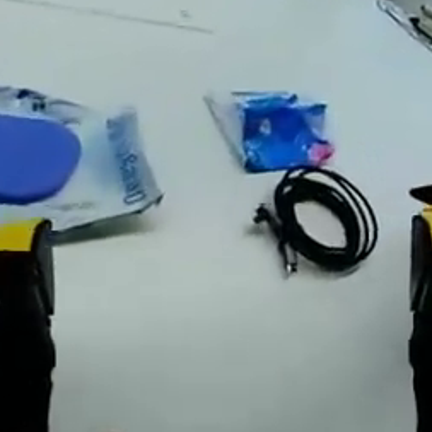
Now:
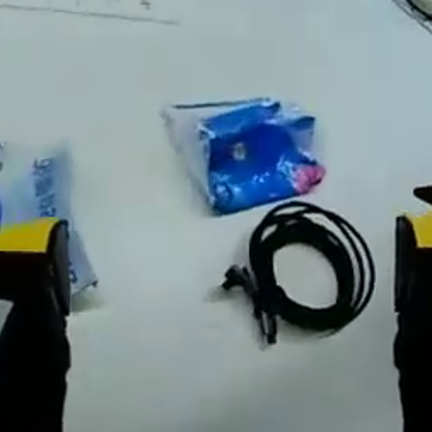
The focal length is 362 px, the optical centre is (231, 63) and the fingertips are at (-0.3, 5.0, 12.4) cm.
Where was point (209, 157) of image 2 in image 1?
[243, 126]
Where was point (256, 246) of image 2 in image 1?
[280, 198]
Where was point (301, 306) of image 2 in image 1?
[317, 243]
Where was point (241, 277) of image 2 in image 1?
[268, 214]
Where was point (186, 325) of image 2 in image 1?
[224, 249]
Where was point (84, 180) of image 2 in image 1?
[149, 134]
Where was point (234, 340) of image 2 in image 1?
[263, 266]
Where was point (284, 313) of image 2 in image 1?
[303, 250]
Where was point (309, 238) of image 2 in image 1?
[322, 197]
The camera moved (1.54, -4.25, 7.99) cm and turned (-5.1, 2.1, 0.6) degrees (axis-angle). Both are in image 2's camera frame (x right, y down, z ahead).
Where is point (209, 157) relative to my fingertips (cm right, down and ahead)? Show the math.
Same point in image 1: (243, 126)
Lens distortion: small
Without the rotation = (243, 126) rotated by (5.1, -2.1, -0.6) degrees = (230, 93)
Parallax in y = 93 − 157 = -64 px
Pixels from centre = 93 − 63 = 30 px
Depth = (focal length × move down − pixels from centre × move ahead) / parallax = (362 × (-4.25) − 30 × 7.99) / (-64) = (-1538.5 − 239.7) / (-64) = -1778.2 / (-64) = 27.8 cm
Right of the camera ≈ -1.8 cm
Down from the camera ≈ 7.4 cm
From the fingertips = (right, down, depth) − fingertips = (-1.8, 7.4, 27.8) − (-0.3, 5.0, 12.4) = (-1.5, 2.4, 15.4) cm
Between the fingers? no
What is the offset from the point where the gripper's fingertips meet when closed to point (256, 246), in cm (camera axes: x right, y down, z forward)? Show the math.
Same point in image 1: (280, 198)
Lens distortion: too large to triangulate
Depth ≈ 23.0 cm
Right of the camera ≈ 1.8 cm
Down from the camera ≈ 12.9 cm
From the fingertips = (right, down, depth) − fingertips = (1.8, 12.9, 23.0) − (-0.3, 5.0, 12.4) = (2.1, 7.9, 10.6) cm
Between the fingers? no
